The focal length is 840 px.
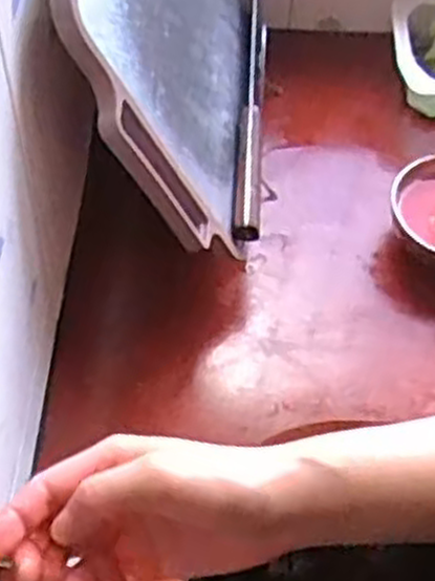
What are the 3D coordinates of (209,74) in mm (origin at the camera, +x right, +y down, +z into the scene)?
(-7, -178, 694)

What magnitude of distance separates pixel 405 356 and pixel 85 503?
16.08 inches

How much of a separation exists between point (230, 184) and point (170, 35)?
13.1 centimetres

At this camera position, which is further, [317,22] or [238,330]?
[317,22]

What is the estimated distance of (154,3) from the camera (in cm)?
61.3

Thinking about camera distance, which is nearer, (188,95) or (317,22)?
(188,95)

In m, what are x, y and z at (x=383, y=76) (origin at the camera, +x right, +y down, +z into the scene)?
(0.172, -0.224, 0.893)

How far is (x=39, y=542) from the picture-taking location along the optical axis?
388mm

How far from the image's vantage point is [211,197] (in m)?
0.653

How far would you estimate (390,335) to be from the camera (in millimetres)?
726

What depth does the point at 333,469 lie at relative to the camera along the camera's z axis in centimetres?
38.7

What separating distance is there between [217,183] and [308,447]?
31.8 centimetres

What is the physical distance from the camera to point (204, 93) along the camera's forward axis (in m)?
0.679

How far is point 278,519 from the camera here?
0.380 metres

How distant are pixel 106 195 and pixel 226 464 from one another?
35.1 centimetres

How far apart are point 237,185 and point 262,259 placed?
3.60 inches

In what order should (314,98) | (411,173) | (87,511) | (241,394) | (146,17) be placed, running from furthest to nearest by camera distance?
(314,98) → (411,173) → (241,394) → (146,17) → (87,511)

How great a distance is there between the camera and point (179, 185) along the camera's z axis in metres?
0.602

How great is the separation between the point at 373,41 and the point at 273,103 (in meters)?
0.145

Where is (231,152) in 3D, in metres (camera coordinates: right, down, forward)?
(0.011, -0.115, 0.704)

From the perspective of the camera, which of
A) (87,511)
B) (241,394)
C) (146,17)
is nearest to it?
(87,511)

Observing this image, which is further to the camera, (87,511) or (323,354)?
(323,354)

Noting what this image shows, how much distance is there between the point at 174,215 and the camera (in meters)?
0.596
